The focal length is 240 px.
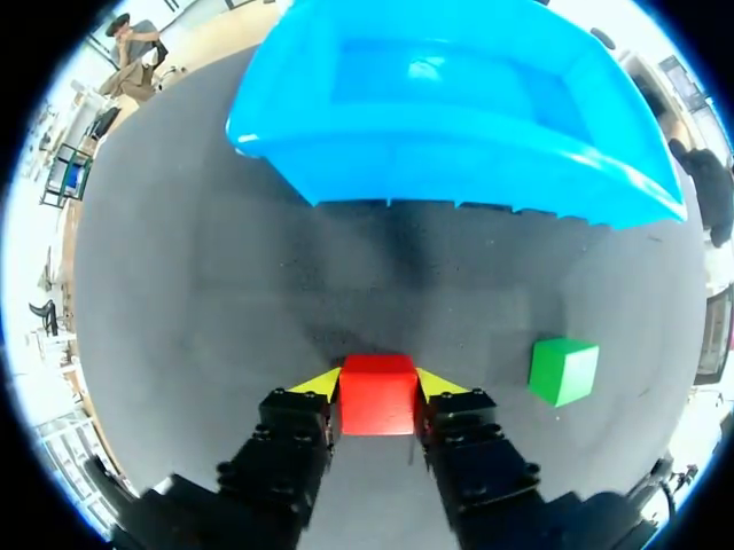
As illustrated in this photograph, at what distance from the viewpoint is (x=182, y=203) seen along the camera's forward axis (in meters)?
0.12

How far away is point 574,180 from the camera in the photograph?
0.202ft

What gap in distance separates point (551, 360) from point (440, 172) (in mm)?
105

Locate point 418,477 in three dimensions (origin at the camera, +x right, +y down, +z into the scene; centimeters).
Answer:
(2.4, 12.0, 10.9)

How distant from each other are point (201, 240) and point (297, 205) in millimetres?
65

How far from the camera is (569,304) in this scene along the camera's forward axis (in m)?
0.11

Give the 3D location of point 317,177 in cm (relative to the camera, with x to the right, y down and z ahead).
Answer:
(-2.2, -3.8, 8.1)

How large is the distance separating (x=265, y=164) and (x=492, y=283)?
5.55 inches

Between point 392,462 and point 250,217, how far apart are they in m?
0.16

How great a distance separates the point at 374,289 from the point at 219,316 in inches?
3.47

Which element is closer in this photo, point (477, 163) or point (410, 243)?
point (477, 163)

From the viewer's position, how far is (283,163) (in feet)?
0.22

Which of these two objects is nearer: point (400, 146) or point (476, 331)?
point (400, 146)

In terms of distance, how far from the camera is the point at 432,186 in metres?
0.09

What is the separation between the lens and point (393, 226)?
114 millimetres

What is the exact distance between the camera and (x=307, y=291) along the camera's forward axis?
0.12m

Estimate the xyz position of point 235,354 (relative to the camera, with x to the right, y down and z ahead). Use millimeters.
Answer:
(-78, 41, 112)

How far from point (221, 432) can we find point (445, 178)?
0.19 metres

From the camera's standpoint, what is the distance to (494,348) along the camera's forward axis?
0.366ft

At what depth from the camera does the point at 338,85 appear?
0.365 ft
